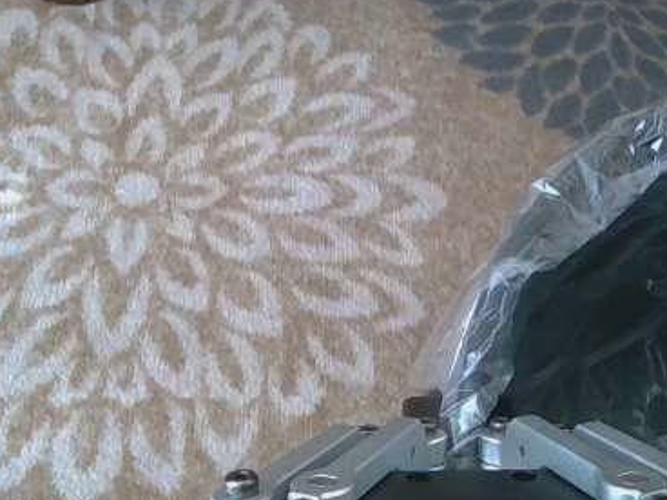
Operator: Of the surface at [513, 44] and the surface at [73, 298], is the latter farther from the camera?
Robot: No.
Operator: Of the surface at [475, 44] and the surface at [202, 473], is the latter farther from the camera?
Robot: No.
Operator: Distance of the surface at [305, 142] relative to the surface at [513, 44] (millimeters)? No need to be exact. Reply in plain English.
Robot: Looks like 222 millimeters.
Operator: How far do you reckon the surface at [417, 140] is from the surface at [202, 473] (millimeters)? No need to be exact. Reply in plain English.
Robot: It's about 300 millimeters.
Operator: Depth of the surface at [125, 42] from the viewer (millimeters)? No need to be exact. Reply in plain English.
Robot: Its depth is about 614 millimeters.
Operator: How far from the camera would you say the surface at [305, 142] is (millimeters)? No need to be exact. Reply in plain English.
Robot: 572 millimeters from the camera.
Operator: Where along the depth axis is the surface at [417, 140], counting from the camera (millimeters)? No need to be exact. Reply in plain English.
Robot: Approximately 578 millimeters.
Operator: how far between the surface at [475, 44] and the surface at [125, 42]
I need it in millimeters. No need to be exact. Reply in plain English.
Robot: Around 300 millimeters, point to point.
